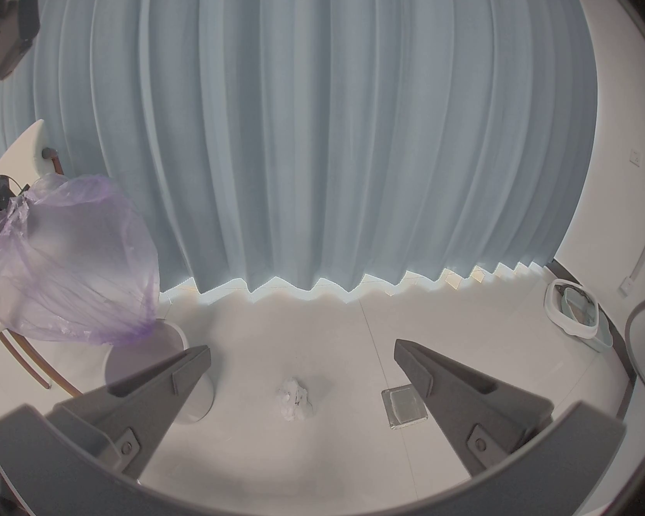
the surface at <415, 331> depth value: 63.8 cm
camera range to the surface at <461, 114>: 43.4 cm
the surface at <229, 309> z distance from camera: 69.4 cm
